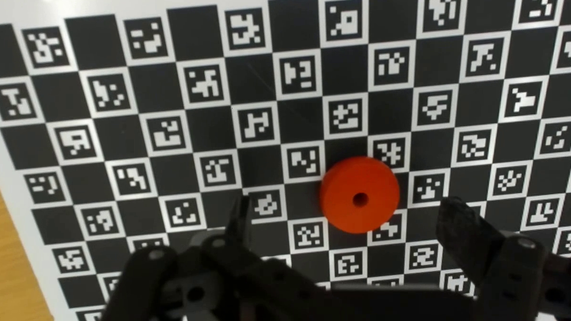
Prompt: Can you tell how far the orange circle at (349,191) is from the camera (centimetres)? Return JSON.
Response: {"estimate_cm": 15.8}

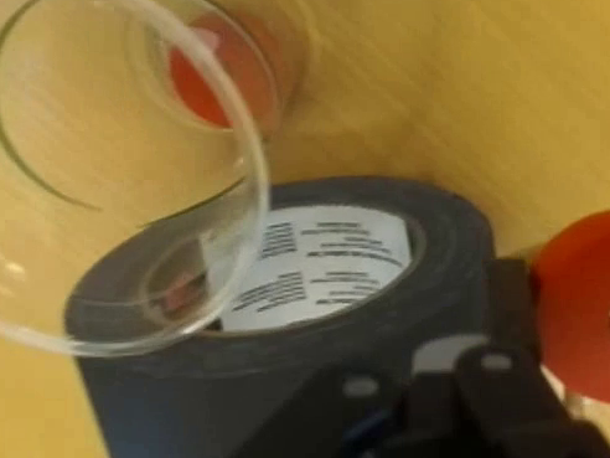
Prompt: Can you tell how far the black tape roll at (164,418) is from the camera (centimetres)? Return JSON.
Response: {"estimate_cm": 22.7}

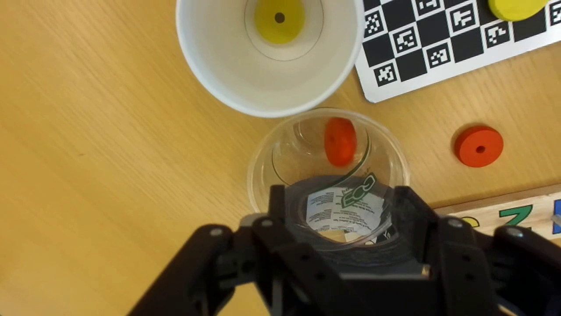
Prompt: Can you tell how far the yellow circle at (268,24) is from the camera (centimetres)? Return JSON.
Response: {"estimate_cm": 24.1}

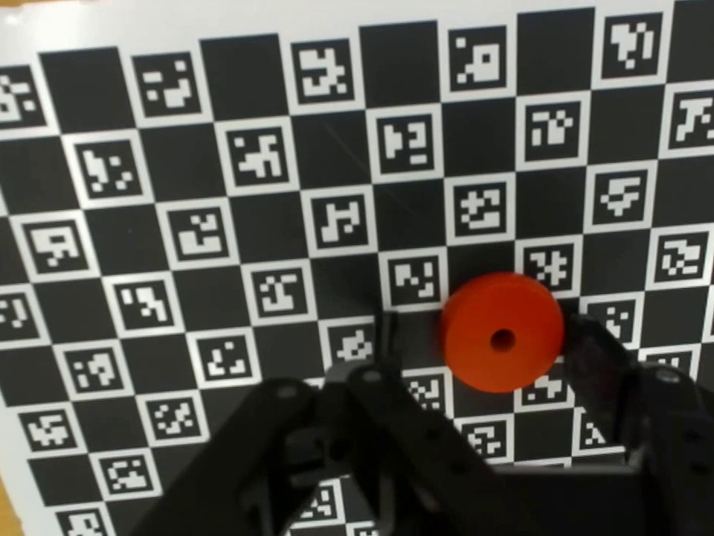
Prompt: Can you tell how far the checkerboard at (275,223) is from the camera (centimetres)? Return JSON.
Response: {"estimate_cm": 15.5}

